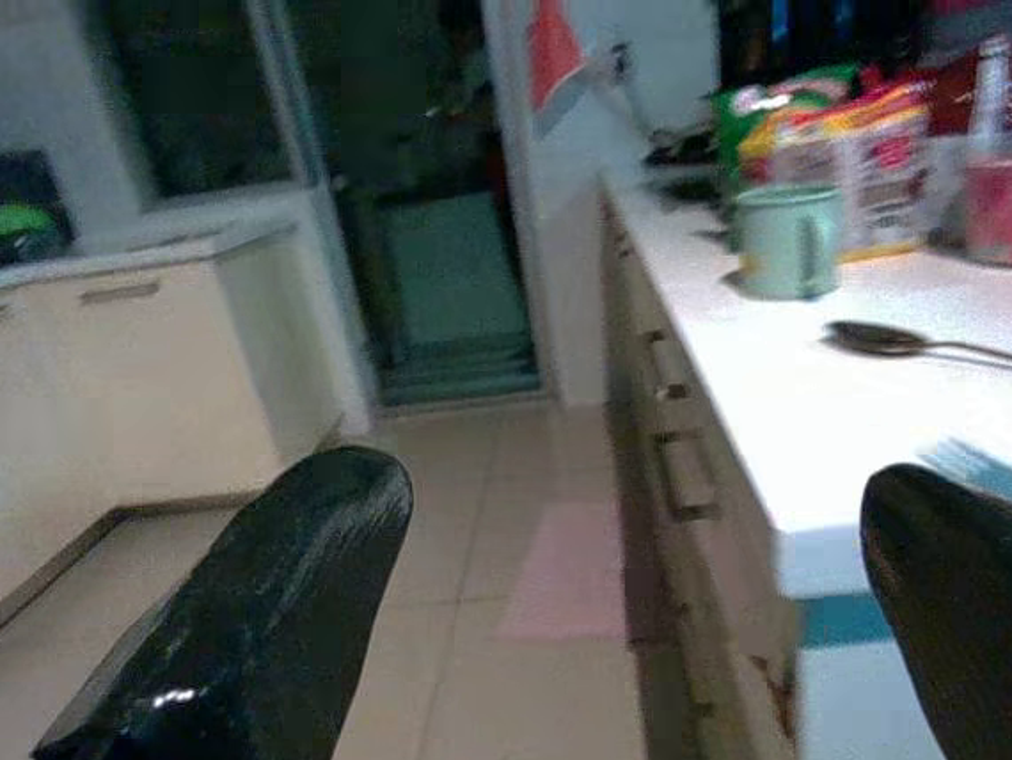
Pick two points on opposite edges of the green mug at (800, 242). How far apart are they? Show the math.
Actual span ≈ 7.6 cm
Opposite edges: (739, 242), (837, 242)
Span in pixels = 837 − 739 = 98 px
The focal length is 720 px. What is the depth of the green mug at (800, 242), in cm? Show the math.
Distance from the camera = focal length × actual span / span in pixels = 720 × 7.6 / 98 = 55.8 cm
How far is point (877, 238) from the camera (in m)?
0.648
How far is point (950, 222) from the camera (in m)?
0.644
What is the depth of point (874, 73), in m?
0.660
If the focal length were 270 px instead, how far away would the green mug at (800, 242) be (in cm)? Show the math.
Distance from the camera = focal length × actual span / span in pixels = 270 × 7.6 / 98 = 20.9 cm
